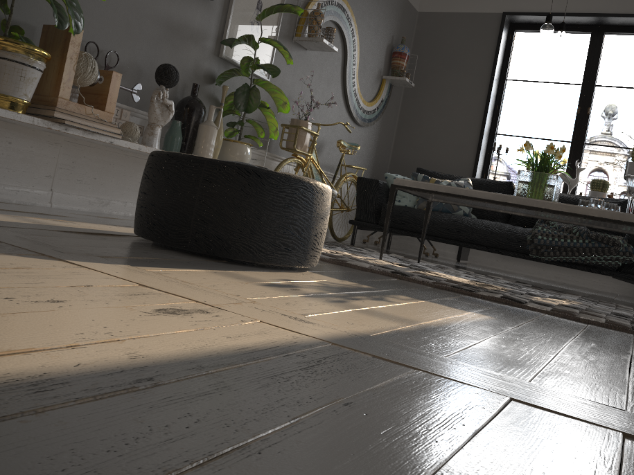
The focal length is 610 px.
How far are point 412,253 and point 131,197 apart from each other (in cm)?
340

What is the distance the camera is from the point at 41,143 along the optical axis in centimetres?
293

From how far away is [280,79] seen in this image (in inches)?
180

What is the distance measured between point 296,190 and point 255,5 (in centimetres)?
246

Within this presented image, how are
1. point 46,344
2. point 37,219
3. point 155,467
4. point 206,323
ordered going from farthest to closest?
1. point 37,219
2. point 206,323
3. point 46,344
4. point 155,467

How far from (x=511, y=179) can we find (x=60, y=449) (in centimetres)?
3775

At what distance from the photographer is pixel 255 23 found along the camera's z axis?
4.14 metres

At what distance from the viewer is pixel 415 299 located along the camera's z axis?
2090 mm

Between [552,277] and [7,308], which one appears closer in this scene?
[7,308]

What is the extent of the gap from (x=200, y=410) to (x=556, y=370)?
2.89ft

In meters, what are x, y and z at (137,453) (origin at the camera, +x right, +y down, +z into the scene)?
(-0.15, 0.18, 0.53)

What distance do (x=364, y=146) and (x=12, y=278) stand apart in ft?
16.9

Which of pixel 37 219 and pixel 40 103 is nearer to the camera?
pixel 37 219

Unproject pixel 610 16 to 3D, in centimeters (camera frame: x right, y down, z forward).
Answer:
(280, -211, 569)

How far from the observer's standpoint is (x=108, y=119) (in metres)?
2.92

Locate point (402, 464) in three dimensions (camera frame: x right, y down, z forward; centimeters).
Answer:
(8, 22, 61)

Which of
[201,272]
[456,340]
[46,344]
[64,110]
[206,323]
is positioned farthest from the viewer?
[64,110]

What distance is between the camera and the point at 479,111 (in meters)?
6.27

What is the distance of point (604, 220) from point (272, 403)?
2.71 metres

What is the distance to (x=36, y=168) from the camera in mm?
2932

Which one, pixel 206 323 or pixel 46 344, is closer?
pixel 46 344

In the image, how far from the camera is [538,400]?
0.98 m

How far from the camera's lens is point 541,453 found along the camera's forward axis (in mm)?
732
